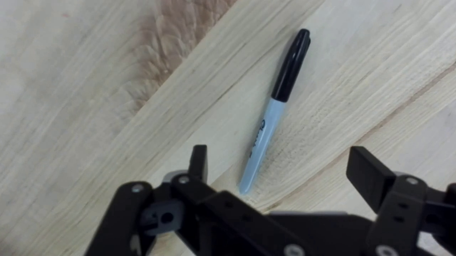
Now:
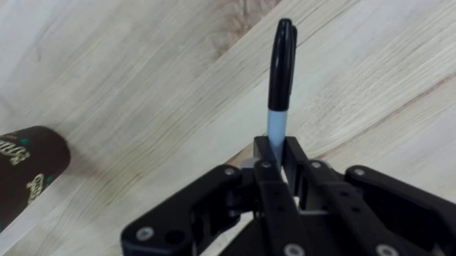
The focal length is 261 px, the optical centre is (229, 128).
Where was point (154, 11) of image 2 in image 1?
[49, 63]
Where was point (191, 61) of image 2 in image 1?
[106, 116]
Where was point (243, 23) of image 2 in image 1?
[161, 67]
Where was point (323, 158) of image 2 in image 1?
[278, 206]
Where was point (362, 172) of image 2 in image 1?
on the gripper
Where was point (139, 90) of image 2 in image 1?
[49, 154]
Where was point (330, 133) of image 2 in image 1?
[282, 179]
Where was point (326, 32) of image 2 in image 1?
[260, 70]
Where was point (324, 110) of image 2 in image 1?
[271, 155]
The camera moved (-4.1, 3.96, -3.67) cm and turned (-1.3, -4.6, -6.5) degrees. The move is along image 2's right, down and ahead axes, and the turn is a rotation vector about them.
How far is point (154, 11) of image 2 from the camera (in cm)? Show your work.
In image 1: (49, 63)
Lens distortion: small
With the camera's turn undone = (49, 63) rotated by (1.3, 4.6, 6.5) degrees = (86, 42)
Parallax in x = 86 - 154 = -68 px
Pixels from centre = 86 - 229 = -143 px
Depth = (focal length * move right - pixels from centre * move ahead) / parallax = (261 * (-4.1) - (-143) * (-3.67)) / (-68) = (-1070.1 - 524.81) / (-68) = -1594.91 / (-68) = 23.5 cm
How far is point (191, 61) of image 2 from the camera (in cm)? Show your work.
In image 1: (106, 116)
Lens distortion: small
With the camera's turn undone = (106, 116) rotated by (1.3, 4.6, 6.5) degrees = (133, 98)
Parallax in x = 133 - 191 = -58 px
Pixels from centre = 133 - 229 = -96 px
Depth = (focal length * move right - pixels from centre * move ahead) / parallax = (261 * (-4.1) - (-96) * (-3.67)) / (-58) = (-1070.1 - 352.32) / (-58) = -1422.42 / (-58) = 24.5 cm
